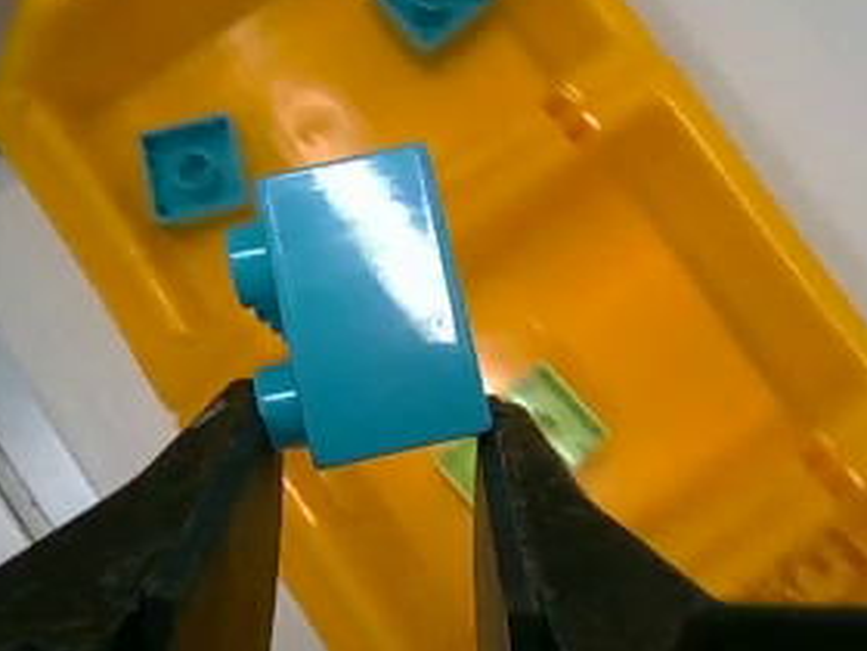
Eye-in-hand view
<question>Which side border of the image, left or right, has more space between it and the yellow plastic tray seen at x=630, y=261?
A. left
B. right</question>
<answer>A. left</answer>
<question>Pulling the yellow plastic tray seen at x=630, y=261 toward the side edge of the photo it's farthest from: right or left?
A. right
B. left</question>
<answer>B. left</answer>
